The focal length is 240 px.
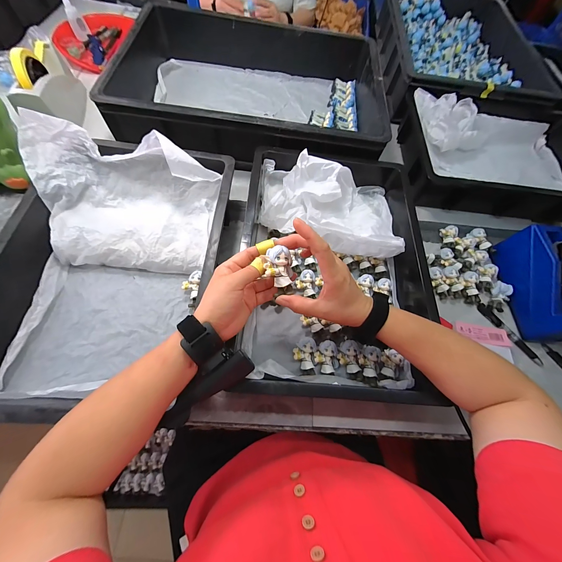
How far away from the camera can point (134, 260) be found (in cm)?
41.0

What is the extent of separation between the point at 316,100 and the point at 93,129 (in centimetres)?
57.3

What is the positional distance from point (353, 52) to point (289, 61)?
0.169 meters

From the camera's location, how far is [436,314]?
36.1 cm

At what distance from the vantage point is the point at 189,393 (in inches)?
10.93

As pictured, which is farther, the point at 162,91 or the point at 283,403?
the point at 162,91

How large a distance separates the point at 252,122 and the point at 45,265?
0.439 meters

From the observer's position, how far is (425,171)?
1.674 feet

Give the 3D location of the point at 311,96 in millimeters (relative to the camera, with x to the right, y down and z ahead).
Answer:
(88, -531, 691)

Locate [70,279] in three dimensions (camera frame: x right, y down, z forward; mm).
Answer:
(-360, -3, 410)

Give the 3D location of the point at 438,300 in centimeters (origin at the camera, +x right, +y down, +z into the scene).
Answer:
(30.4, 3.8, 46.3)

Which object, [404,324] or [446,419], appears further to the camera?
[446,419]

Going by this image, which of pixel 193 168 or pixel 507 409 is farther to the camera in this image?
pixel 193 168

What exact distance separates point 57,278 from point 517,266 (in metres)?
0.812

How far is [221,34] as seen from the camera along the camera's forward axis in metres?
0.626

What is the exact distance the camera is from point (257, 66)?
0.680 metres

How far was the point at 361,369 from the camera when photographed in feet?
1.258

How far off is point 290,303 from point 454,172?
0.589 m

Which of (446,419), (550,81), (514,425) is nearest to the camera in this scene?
(514,425)

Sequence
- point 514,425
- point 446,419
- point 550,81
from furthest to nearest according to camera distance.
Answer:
point 550,81 → point 446,419 → point 514,425

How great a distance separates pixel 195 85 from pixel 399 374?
2.769ft

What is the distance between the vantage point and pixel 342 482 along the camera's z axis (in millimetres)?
249

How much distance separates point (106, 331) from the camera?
0.388 metres
